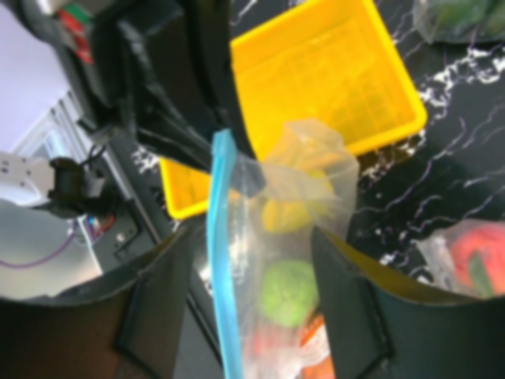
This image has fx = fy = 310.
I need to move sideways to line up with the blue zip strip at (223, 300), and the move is 1.8 cm left.
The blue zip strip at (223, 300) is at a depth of 18.4 cm.
